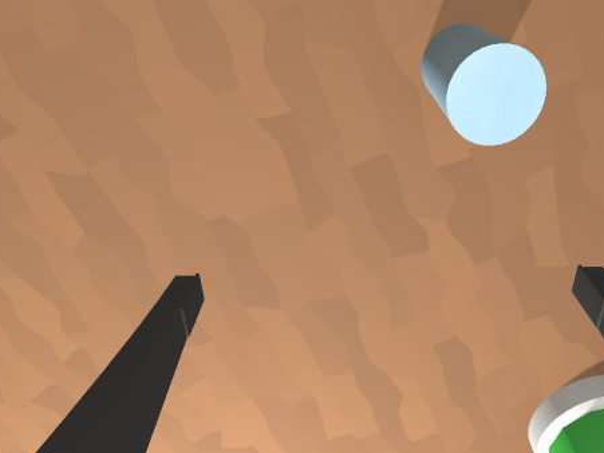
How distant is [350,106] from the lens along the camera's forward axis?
23.5 centimetres

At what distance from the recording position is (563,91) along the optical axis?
22.3 centimetres

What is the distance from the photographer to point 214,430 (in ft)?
1.112

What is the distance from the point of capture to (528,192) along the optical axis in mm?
245

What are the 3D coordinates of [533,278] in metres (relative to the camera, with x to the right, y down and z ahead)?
(0.131, 0.029, 0.267)

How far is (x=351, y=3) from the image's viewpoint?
0.708 ft

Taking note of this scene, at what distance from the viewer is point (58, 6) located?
0.228m

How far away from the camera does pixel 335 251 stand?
0.885ft

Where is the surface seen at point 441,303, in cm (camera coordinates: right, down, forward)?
(8.1, 4.4, 28.0)

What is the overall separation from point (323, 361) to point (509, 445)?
0.151 meters

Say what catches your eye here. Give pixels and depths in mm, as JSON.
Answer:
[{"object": "cylinder", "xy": [484, 83], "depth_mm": 164}]

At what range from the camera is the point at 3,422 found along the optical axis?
0.347 metres
